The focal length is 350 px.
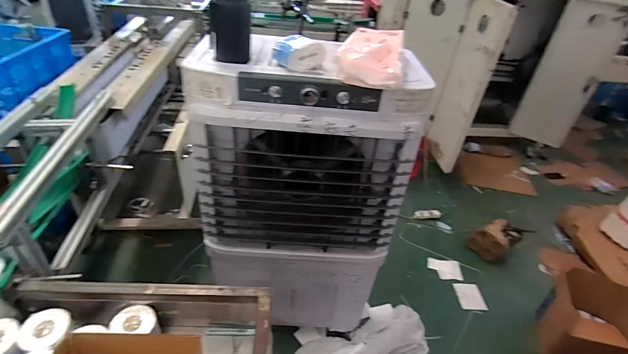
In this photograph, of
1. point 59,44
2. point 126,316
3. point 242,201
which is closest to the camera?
point 126,316

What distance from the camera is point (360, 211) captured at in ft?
4.050

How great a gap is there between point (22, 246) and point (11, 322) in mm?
180

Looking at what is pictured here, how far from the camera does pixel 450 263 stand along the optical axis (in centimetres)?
221.9

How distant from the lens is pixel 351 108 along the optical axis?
3.048ft

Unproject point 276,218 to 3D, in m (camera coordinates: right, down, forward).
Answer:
(-0.134, 0.148, 1.238)

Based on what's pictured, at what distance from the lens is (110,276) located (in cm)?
195.4

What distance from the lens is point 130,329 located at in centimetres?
82.3

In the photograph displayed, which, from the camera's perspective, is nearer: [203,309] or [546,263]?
[203,309]

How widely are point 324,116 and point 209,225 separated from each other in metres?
0.589

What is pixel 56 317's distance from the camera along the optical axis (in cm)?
82.5

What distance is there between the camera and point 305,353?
1.656 m

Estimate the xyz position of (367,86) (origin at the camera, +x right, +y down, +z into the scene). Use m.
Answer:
(0.141, -0.235, 0.903)

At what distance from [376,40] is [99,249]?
2.085 meters

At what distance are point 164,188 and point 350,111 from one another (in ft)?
6.198

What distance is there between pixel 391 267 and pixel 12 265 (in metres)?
1.926

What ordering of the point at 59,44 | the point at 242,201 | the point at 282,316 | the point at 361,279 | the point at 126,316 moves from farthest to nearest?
1. the point at 59,44
2. the point at 282,316
3. the point at 361,279
4. the point at 242,201
5. the point at 126,316

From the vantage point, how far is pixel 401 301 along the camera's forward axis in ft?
7.076

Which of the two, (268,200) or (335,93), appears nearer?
(335,93)

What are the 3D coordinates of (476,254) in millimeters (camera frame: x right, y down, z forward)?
(1107, 530, 2363)

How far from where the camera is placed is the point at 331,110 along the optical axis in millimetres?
931

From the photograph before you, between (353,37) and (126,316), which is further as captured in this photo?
(353,37)

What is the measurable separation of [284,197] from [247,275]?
0.432 m
